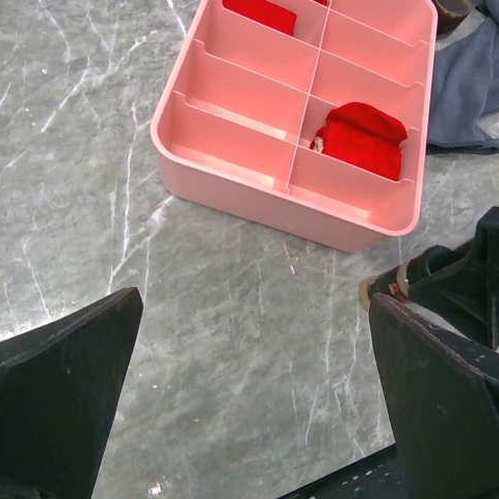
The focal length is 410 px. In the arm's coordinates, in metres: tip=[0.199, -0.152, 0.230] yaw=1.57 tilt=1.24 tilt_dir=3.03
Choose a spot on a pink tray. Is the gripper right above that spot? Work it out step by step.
Pink tray: pixel (250, 94)
Where the gripper would land: (186, 354)
Error right in the picture ≈ 0.036 m
Error up in the picture ≈ 0.246 m
Picture right, in the arm's axes = (cos(yaw), sin(yaw)) = (cos(1.57), sin(1.57)) = (0.001, 1.000)
Picture up, in the arm's axes = (-sin(yaw), cos(yaw)) = (-1.000, 0.001)
Move = error right * picture right + error up * picture up = 0.036 * (0.001, 1.000) + 0.246 * (-1.000, 0.001) = (-0.246, 0.036) m
New position = tip + move = (0.199, -0.152) + (-0.246, 0.036) = (-0.047, -0.116) m
Length of the move = sqrt((-0.246)^2 + 0.036^2) = 0.249 m
Lined up (within 0.02 m)? 0.249 >= 0.02, so no
